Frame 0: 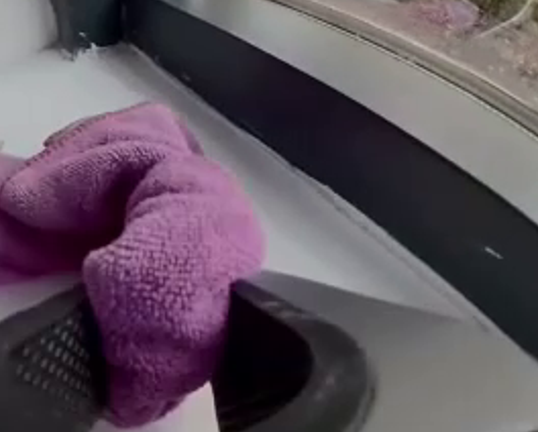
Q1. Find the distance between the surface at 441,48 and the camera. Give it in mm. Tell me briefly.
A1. 163 mm.

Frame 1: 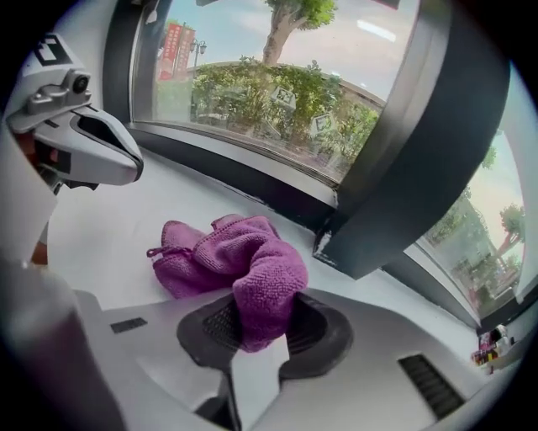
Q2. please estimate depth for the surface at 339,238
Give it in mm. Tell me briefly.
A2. 118 mm or so.

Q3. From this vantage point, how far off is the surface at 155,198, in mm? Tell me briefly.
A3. Maybe 153 mm.

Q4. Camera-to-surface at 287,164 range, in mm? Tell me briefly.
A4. Approximately 216 mm.

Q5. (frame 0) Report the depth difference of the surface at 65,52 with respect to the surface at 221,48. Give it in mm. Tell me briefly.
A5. Roughly 36 mm farther from the camera.

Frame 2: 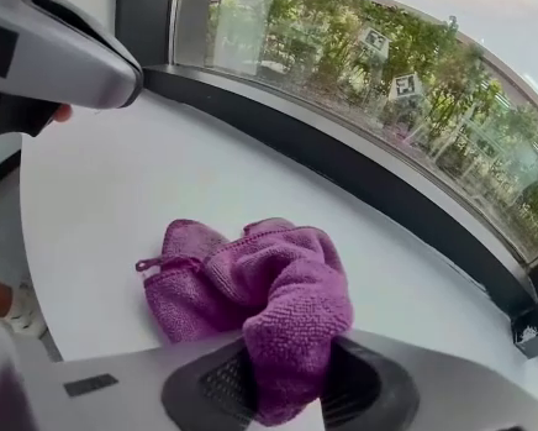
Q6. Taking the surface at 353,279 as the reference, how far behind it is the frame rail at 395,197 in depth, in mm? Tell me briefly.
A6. Around 37 mm, I think.

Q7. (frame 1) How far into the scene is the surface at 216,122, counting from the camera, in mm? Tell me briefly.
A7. It's 238 mm away.

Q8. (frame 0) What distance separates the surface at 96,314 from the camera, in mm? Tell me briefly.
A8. Somewhere near 72 mm.

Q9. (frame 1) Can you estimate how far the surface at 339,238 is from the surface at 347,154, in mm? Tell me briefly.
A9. They're about 149 mm apart.

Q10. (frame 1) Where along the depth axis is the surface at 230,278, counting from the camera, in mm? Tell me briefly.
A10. Its depth is about 110 mm.

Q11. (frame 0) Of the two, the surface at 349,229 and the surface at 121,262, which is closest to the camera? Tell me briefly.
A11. The surface at 121,262 is nearer.

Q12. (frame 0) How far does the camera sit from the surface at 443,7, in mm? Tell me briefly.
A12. I'd estimate 150 mm.

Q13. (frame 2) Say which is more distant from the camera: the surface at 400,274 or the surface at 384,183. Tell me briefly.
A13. My answer is the surface at 384,183.

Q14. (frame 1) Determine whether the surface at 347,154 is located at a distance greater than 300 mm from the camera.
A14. Nope.

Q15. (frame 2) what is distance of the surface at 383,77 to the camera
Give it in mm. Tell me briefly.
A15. Its depth is about 199 mm.

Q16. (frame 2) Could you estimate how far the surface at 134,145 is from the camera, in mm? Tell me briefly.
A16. Roughly 222 mm from the viewpoint.

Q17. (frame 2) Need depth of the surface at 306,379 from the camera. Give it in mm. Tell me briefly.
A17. Around 57 mm.

